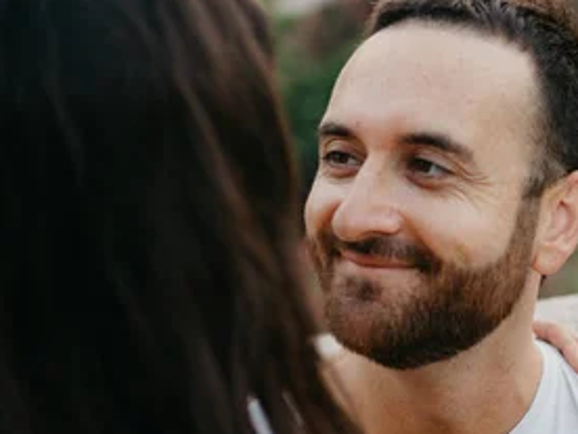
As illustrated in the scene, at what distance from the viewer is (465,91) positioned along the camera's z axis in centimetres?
223

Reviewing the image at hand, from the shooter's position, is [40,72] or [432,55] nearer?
[40,72]

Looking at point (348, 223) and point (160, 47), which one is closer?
point (160, 47)

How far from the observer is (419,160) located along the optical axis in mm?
2209

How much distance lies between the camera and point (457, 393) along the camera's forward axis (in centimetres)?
214

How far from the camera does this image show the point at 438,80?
2.23 metres

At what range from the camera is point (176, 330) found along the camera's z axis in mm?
1289

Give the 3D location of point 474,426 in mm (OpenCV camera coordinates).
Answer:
(302, 341, 2129)

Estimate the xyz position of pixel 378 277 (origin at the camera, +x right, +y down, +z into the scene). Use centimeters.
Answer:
(14, 10, 213)

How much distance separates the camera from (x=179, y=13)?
1278 millimetres

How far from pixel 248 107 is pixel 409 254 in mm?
873

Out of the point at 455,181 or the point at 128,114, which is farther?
the point at 455,181

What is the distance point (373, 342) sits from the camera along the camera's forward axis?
2.12 meters

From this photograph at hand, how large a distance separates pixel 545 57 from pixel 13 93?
1.32m

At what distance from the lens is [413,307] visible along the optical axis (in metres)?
2.13

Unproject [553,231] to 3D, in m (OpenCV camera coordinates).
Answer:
(0.47, 0.03, 2.34)

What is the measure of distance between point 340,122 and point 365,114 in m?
0.05

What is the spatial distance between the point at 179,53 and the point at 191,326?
26 cm

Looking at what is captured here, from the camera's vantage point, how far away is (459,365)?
7.12ft

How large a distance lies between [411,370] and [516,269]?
249 millimetres

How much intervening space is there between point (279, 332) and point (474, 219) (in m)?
0.87
